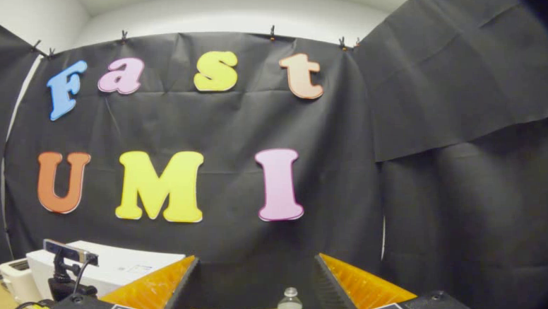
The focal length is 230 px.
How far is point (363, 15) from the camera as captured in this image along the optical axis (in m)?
1.548

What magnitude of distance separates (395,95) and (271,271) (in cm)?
86.5

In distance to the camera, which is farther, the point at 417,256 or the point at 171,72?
the point at 171,72

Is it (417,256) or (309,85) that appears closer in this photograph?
(417,256)

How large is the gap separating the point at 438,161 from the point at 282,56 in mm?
824

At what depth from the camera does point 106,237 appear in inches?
23.47

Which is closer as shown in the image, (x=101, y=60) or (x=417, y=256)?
(x=417, y=256)

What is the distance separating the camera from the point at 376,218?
30.71 inches

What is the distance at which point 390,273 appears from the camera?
2.150 ft

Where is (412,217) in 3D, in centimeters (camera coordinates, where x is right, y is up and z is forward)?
(47.9, -22.8, 64.0)

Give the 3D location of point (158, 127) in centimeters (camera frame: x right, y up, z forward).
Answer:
(-43.2, 12.2, 77.0)

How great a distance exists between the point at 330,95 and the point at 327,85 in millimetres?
74

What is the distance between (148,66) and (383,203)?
1198 millimetres

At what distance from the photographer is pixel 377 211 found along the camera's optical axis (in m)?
0.787

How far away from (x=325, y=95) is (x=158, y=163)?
73.4 centimetres

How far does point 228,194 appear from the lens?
740mm

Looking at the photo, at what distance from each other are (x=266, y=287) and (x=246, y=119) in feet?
2.284

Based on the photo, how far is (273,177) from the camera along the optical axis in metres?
0.779

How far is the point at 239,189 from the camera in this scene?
0.751m

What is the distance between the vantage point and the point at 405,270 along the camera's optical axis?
23.39 inches

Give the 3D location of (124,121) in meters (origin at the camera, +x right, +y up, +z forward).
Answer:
(-0.583, 0.159, 0.746)
